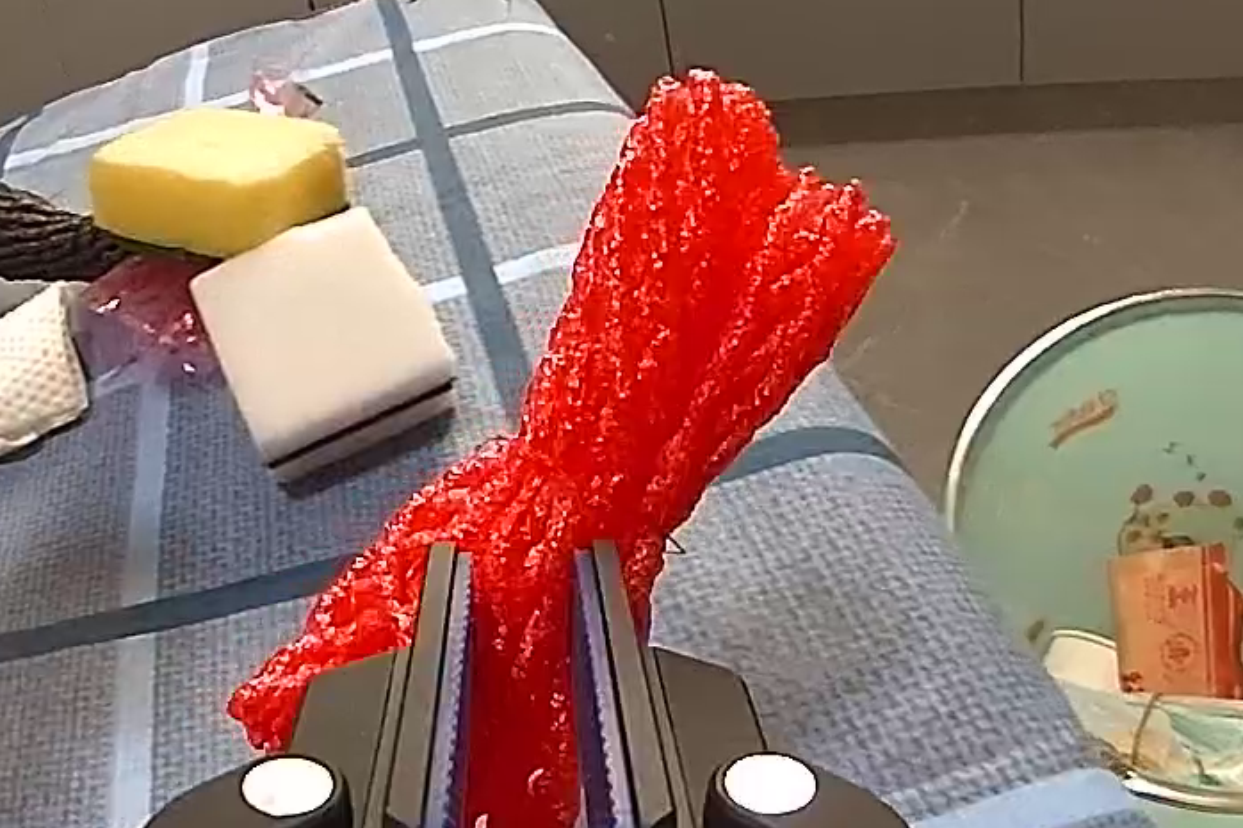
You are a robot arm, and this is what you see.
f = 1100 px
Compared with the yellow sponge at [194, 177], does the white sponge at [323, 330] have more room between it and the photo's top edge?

Yes

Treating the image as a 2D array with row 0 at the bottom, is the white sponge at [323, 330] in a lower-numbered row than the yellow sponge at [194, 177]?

Yes

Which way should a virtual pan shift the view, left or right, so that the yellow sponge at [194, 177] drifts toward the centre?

Left

